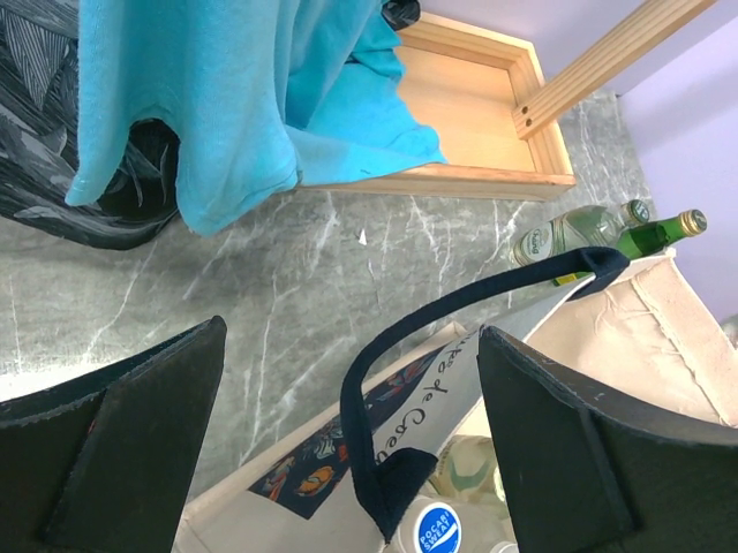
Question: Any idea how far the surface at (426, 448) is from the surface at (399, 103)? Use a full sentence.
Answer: The real-world distance between the surface at (426, 448) and the surface at (399, 103) is approximately 47.2 cm.

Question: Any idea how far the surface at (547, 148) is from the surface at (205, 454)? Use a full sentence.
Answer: The real-world distance between the surface at (547, 148) and the surface at (205, 454) is approximately 58.0 cm.

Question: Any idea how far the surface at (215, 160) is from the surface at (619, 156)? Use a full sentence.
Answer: The real-world distance between the surface at (215, 160) and the surface at (619, 156) is approximately 79.5 cm.

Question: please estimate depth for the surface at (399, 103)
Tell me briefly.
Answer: The surface at (399, 103) sits 56.8 cm from the camera.

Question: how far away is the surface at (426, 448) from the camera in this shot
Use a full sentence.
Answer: Measured from the camera, the surface at (426, 448) is 20.3 cm away.

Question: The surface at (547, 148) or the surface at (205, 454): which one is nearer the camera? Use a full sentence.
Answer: Between the surface at (547, 148) and the surface at (205, 454), the one that comes first in depth is the surface at (205, 454).

